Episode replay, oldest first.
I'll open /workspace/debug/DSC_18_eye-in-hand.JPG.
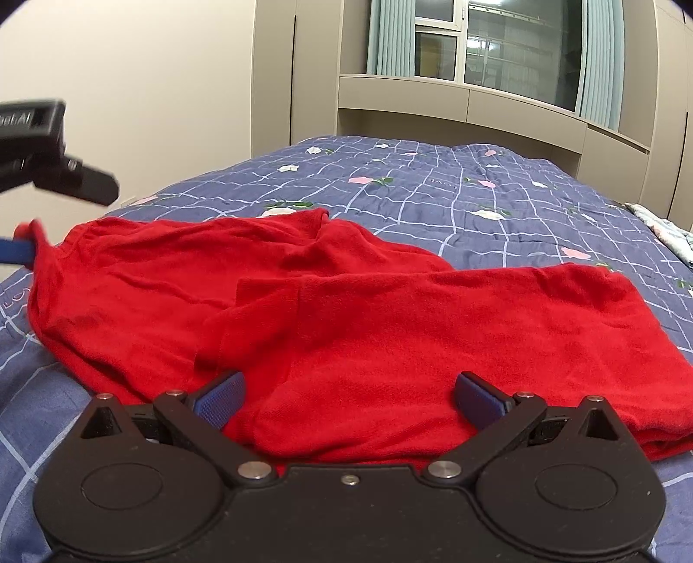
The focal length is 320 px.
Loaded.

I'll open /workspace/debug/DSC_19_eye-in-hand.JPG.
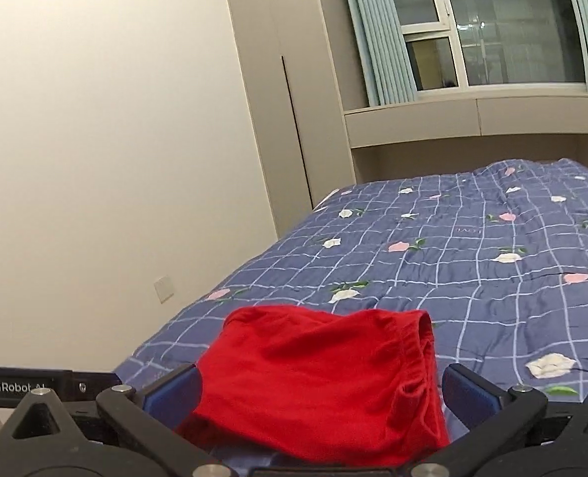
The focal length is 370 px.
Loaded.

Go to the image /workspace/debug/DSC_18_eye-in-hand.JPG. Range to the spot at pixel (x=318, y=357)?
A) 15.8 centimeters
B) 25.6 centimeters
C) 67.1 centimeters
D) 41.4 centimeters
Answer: A) 15.8 centimeters
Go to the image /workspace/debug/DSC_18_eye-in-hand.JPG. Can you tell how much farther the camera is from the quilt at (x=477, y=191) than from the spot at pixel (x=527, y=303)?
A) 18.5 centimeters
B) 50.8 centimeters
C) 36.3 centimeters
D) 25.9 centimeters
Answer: C) 36.3 centimeters
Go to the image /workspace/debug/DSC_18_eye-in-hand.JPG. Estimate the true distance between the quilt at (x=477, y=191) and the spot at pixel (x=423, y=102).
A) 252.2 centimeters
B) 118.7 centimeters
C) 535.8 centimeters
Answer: B) 118.7 centimeters
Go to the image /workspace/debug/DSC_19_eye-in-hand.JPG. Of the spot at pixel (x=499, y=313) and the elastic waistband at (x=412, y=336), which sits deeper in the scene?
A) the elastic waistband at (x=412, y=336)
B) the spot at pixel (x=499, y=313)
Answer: B) the spot at pixel (x=499, y=313)
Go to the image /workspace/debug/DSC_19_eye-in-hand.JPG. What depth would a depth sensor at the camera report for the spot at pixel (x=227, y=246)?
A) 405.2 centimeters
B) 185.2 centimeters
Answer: B) 185.2 centimeters
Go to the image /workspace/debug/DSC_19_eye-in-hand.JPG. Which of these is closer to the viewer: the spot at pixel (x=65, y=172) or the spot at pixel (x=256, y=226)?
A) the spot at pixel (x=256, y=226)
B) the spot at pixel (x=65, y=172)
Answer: B) the spot at pixel (x=65, y=172)
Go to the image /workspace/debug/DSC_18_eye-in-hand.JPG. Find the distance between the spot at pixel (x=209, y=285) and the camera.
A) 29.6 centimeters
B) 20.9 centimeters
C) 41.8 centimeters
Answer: B) 20.9 centimeters
